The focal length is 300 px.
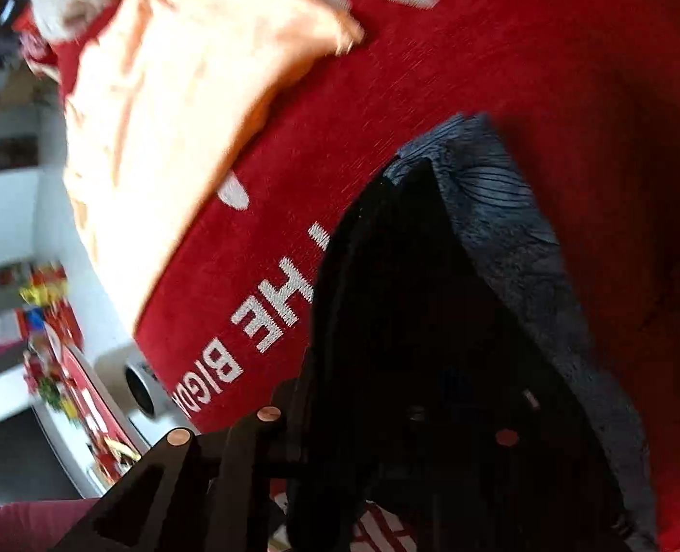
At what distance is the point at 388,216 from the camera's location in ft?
0.42

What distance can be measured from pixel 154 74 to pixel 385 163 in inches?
9.25

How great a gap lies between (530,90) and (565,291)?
0.11 meters

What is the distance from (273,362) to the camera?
7.63 inches

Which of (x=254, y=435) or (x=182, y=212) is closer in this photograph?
(x=254, y=435)

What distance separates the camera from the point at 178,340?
0.755ft

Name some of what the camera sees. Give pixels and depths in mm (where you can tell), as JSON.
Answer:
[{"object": "pale peach garment", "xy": [164, 112], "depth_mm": 185}, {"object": "black fabric", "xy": [421, 364]}]

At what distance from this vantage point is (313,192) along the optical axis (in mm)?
166

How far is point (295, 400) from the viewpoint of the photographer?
0.288ft

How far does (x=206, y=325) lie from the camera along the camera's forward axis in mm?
211

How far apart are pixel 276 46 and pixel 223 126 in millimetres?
62

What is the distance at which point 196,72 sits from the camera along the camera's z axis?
0.17 meters

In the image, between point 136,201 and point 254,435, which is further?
point 136,201

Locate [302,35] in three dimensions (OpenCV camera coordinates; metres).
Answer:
(-0.022, -0.144, 0.134)

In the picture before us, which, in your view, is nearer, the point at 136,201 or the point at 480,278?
the point at 480,278

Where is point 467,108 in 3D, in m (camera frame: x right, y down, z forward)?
(0.069, -0.091, 0.132)

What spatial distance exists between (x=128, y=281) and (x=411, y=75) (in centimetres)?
29.0

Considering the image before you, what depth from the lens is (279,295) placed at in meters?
0.18
